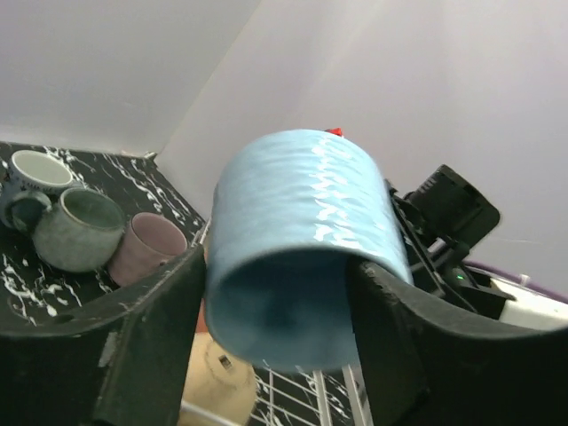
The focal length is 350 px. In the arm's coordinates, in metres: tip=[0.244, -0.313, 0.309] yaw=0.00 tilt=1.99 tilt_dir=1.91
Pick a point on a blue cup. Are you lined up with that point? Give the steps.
Blue cup: pixel (303, 200)
Going straight down, the gripper lands at: (273, 259)
Gap right in the image ~ -0.007 m (measured in the arm's xy plane; from this camera angle, the point appears right of the landing spot)
Gap up in the image ~ -0.003 m
Image right, in the arm's axes = (cos(yaw), sin(yaw)) = (cos(0.00), sin(0.00)) = (1.000, 0.000)
Image up, in the arm's axes = (-sin(yaw), cos(yaw)) = (0.000, 1.000)
Move = gap right * image right + gap up * image up = -0.007 * (1.000, 0.000) + (-0.003) * (0.000, 1.000) = (-0.007, -0.003) m
New position = tip + move = (0.244, -0.313) + (-0.007, -0.003) = (0.237, -0.316) m
Distance to move = sqrt((-0.007)**2 + (-0.003)**2) = 0.008 m
Lined up (within 0.02 m)? 0.008 < 0.02, so yes
